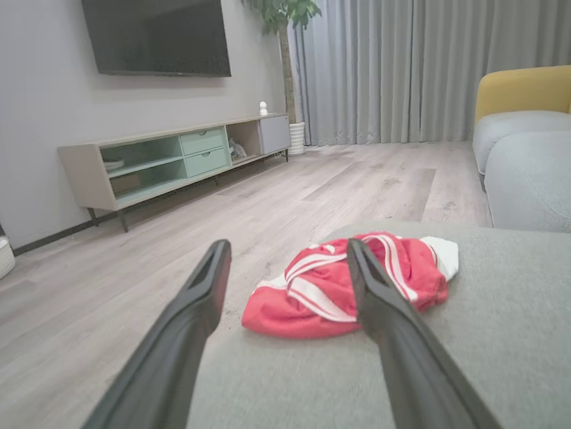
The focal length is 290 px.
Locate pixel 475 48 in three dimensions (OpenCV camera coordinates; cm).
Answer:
(196.2, -171.5, 297.7)

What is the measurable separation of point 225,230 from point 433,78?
119.58 inches

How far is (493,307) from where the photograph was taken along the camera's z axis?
0.889ft

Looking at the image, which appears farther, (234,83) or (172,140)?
(234,83)

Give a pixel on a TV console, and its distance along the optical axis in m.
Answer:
(174, 161), 2.047 m

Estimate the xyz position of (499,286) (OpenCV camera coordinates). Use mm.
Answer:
(228, 77, 299)

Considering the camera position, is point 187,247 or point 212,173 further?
point 212,173

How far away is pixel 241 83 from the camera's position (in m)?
2.97

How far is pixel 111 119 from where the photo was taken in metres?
1.91

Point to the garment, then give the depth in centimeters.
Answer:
[323,286], 29.1 centimeters

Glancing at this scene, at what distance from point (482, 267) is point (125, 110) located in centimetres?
223.6

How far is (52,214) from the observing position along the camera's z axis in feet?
5.48

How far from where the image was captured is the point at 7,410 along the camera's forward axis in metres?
0.64

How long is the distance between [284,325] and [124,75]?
2120 mm

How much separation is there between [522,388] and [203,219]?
1708 mm

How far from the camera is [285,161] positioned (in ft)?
10.66

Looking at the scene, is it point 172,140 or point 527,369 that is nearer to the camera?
point 527,369

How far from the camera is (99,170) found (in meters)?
1.54

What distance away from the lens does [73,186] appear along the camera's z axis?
1723mm
